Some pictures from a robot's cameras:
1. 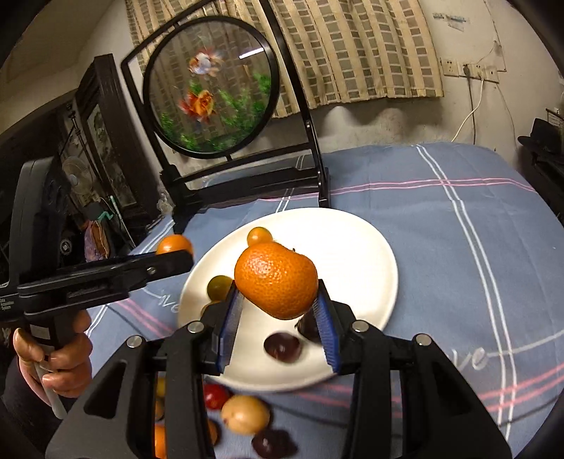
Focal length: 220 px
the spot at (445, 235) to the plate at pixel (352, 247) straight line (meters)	0.126
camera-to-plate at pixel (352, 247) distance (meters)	0.249
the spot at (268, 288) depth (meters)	0.097
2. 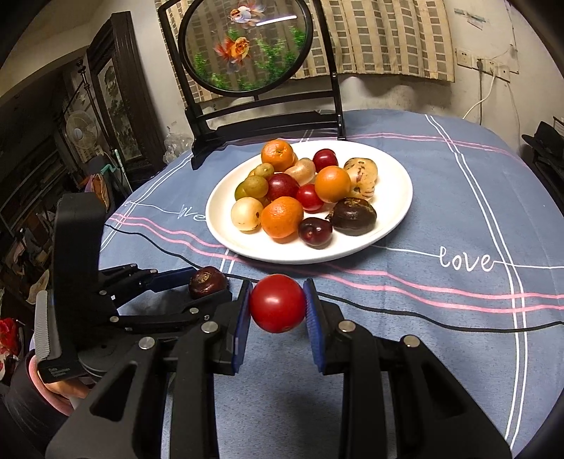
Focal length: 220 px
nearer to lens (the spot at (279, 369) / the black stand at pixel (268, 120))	spot at (279, 369)
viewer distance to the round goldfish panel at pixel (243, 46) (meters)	0.319
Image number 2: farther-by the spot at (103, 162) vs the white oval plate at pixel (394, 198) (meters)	1.148
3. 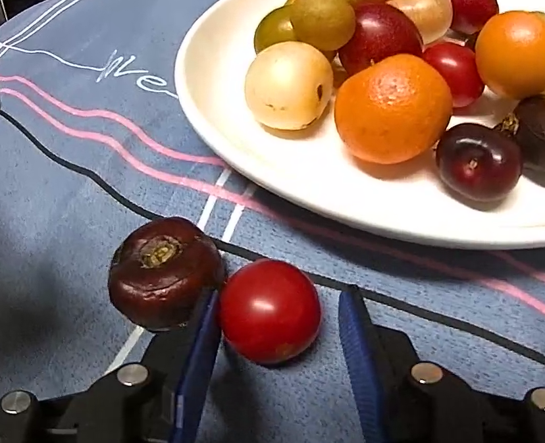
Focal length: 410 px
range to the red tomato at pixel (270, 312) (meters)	0.108
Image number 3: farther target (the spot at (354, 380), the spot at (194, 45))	spot at (194, 45)
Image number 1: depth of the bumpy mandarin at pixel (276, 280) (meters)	0.097
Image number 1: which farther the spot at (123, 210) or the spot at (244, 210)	spot at (123, 210)
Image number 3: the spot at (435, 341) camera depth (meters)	0.117
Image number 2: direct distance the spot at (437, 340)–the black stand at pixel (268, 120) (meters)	0.478
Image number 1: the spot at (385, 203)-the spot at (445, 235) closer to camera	spot at (445, 235)
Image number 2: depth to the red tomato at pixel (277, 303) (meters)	0.103
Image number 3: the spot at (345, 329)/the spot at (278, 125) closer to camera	spot at (345, 329)
